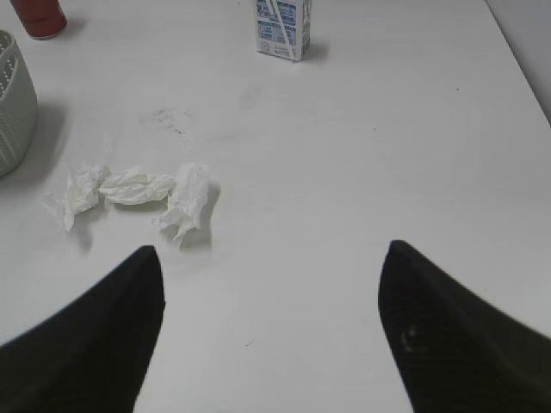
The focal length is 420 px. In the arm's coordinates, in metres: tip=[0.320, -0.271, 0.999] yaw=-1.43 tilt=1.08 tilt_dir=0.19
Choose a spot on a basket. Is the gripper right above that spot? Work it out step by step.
Basket: pixel (18, 95)
Going straight down, the gripper lands: below the image
Offset right in the image ≈ -0.264 m
Offset up in the image ≈ 0.285 m
Image right, in the arm's axes = (cos(yaw), sin(yaw)) = (cos(-1.43), sin(-1.43)) = (0.140, -0.990)
Image up, in the arm's axes = (-sin(yaw), cos(yaw)) = (0.990, 0.140)
Move = offset right · image right + offset up · image up = -0.264 · (0.140, -0.990) + 0.285 · (0.990, 0.140) = (0.245, 0.301) m
Goal = tip + move = (0.320, -0.271) + (0.245, 0.301) = (0.565, 0.030) m
Length of the move = √(0.245² + 0.301²) = 0.388 m
Lined up (within 0.02 m)? 0.388 ≥ 0.02, so no
